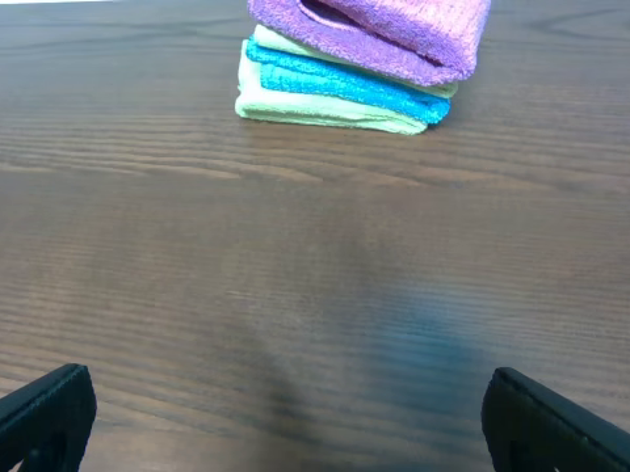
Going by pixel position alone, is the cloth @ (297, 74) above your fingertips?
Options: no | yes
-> yes
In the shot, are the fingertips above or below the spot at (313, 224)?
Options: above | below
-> below
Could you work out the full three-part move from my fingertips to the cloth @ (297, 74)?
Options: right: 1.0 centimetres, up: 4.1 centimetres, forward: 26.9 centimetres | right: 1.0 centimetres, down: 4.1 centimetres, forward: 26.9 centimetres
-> right: 1.0 centimetres, up: 4.1 centimetres, forward: 26.9 centimetres
